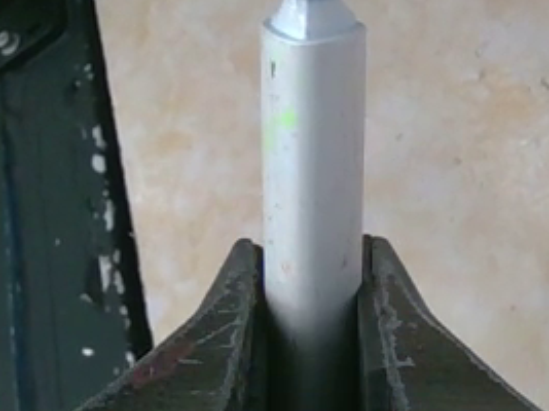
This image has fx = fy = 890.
distance camera point column 83, row 7
About 504 millimeters.
Could you check which is nearer to the camera, point column 87, row 249 or point column 395, row 329?
Closer: point column 395, row 329
please estimate depth for point column 315, row 136
Maybe 102 millimeters.
How much distance lies between point column 408, row 17 and point column 286, row 173, point to point?
Somewhere around 277 millimeters.
Please report the distance between the lens and point column 408, row 17.
About 365 millimeters.
Is it more than 700 millimeters from the camera to point column 173, row 278?
No
